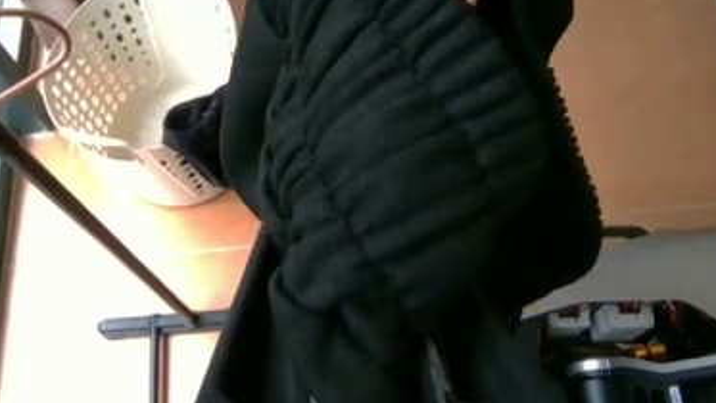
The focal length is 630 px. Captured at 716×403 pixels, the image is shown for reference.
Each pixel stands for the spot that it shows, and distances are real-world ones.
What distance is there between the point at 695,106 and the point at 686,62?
0.375 ft

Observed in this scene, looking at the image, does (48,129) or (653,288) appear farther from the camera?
(48,129)

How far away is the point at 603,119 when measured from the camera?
4.635ft

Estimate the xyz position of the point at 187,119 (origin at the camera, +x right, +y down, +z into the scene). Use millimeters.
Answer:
(-297, -141, 1075)

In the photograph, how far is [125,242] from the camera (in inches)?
52.55

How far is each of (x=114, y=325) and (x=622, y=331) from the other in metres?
0.944

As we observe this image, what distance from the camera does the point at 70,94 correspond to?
4.092 feet

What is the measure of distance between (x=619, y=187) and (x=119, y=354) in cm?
108.2

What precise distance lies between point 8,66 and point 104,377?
68.7 cm

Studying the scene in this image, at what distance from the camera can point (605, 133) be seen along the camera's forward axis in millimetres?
1399

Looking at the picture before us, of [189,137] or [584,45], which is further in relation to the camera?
[584,45]

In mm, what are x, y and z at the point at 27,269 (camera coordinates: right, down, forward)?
(-730, 149, 1315)

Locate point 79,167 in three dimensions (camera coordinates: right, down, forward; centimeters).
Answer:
(-65.3, -8.0, 142.3)

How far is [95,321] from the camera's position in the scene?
1.257 meters

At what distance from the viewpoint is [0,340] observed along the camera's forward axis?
1.247m

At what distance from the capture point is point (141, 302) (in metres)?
1.272

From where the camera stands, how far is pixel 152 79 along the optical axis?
1.400 meters

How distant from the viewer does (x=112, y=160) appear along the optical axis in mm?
1119

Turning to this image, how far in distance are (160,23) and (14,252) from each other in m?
0.602

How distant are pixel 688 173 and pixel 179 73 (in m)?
1.098

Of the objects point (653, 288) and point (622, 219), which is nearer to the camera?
point (653, 288)
